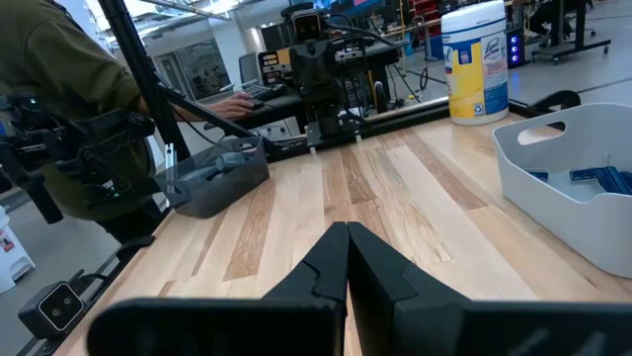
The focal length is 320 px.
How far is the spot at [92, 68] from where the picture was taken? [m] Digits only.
0.739

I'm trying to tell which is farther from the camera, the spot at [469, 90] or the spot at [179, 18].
spot at [179, 18]

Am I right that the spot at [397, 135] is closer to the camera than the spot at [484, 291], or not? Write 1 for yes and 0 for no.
0

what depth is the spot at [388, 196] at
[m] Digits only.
0.464

